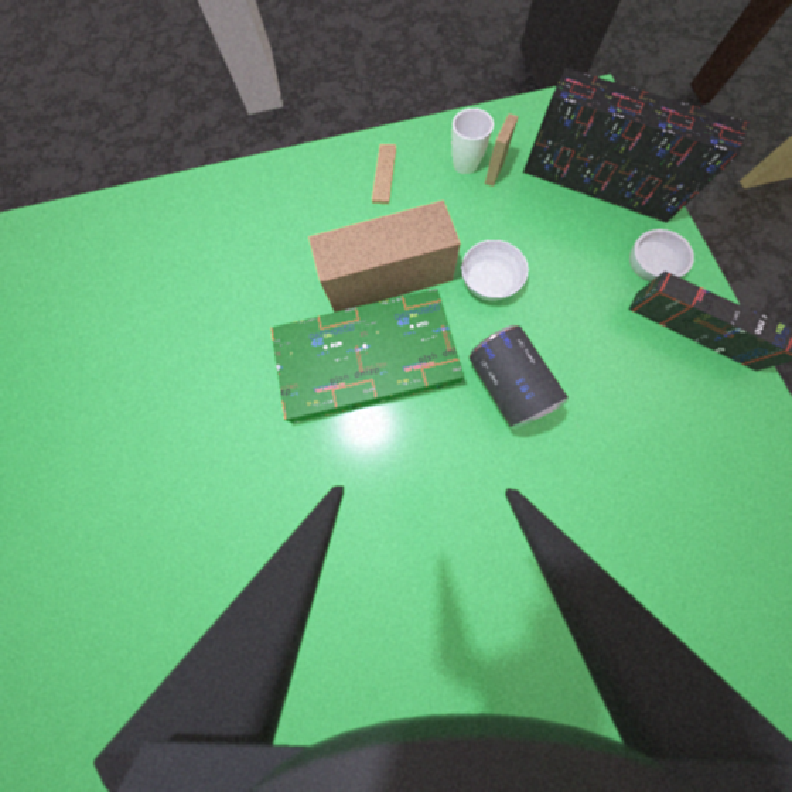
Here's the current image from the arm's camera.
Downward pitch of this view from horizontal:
76°
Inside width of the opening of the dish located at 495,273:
3 inches
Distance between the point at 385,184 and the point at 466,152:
5 inches
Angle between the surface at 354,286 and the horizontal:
90°
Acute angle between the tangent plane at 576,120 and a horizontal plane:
90°
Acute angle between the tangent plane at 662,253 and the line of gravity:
89°
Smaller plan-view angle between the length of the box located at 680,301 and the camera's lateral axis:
32°
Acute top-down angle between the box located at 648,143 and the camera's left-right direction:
27°
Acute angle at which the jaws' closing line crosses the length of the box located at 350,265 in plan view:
17°
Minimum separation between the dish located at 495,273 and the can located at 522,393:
2 inches
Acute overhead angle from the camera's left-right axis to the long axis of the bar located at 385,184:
84°
